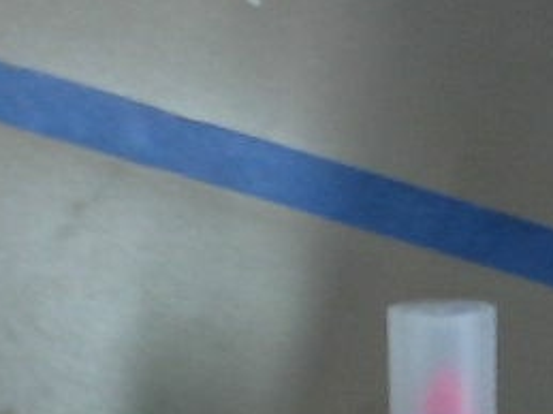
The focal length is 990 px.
In camera coordinates, the spot at <336, 393> has a depth of one hundred seventy-six millimetres.
The spot at <334, 338> appears at a camera distance of one hundred seventy-five millimetres.
The spot at <417, 353> has a depth from the camera of one hundred thirty-four millimetres.
The distance between the lens and the spot at <282, 210> is one hundred seventy-three millimetres.
The actual distance between the spot at <451, 376> and the spot at <282, 210> is close to fifty-one millimetres.
The spot at <253, 244> lies at roughly one hundred seventy-four millimetres from the camera.
The image puts the spot at <398, 359> at a depth of one hundred thirty-seven millimetres.
The estimated distance from the spot at <417, 353> to the spot at <253, 244> is forty-eight millimetres.
